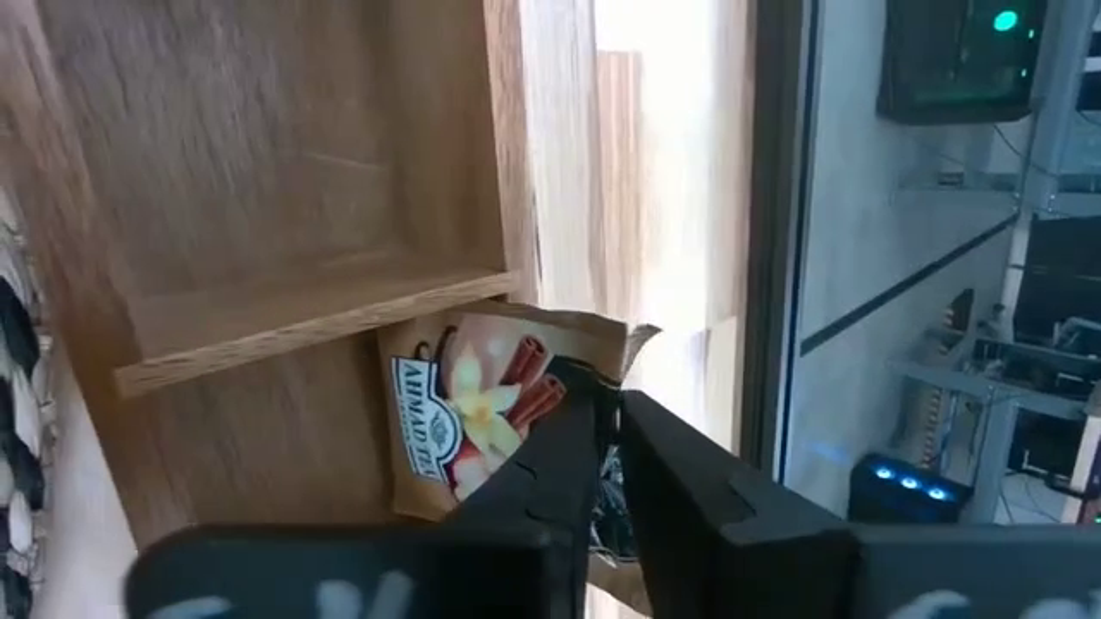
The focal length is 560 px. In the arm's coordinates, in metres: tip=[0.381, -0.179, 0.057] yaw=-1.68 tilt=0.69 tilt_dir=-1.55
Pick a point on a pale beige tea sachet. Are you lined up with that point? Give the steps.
Pale beige tea sachet: pixel (465, 404)
Where the gripper would land if lowered vertically: (448, 332)
Error right in the image: about -0.016 m (measured parallel to the ground, though from here the point appears right of the landing spot)
Error up in the image: about -0.004 m
Image right, in the arm's axes = (cos(yaw), sin(yaw)) = (cos(-1.68), sin(-1.68)) = (-0.109, -0.994)
Image up, in the arm's axes = (-sin(yaw), cos(yaw)) = (0.994, -0.109)
Move = error right * image right + error up * image up = -0.016 * (-0.109, -0.994) + (-0.004) * (0.994, -0.109) = (-0.002, 0.016) m
Goal = tip + move = (0.381, -0.179) + (-0.002, 0.016) = (0.379, -0.163) m
Length of the move = sqrt((-0.002)^2 + 0.016^2) = 0.016 m
Lined up (within 0.02 m)? 0.016 < 0.02, so yes
